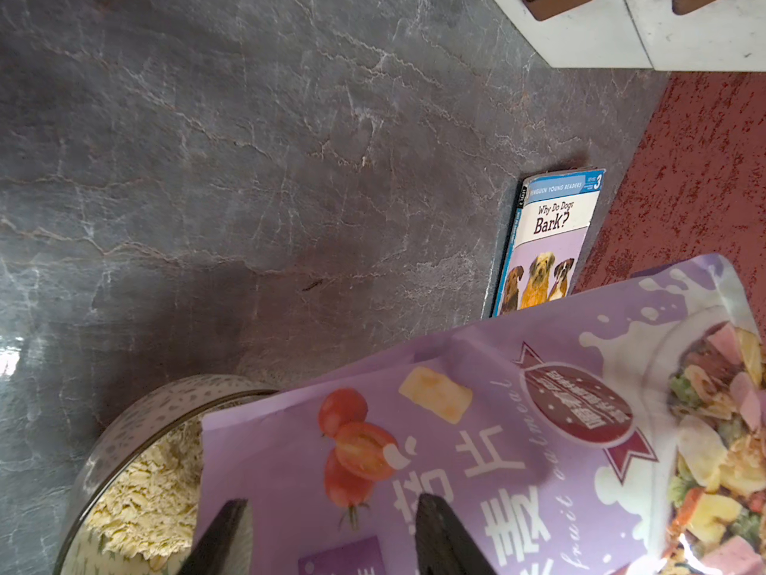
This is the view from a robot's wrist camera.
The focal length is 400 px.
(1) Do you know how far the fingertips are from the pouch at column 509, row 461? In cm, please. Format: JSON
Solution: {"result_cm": 6.4}
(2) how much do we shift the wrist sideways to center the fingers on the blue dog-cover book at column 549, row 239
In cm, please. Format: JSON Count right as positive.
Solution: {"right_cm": 23.6}
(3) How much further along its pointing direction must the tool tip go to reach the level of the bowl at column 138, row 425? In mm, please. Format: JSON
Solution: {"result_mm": 48}
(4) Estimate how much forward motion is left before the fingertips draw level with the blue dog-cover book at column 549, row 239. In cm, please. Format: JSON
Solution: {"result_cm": 35.4}
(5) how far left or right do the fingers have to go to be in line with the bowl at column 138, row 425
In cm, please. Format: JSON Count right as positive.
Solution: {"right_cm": -7.1}
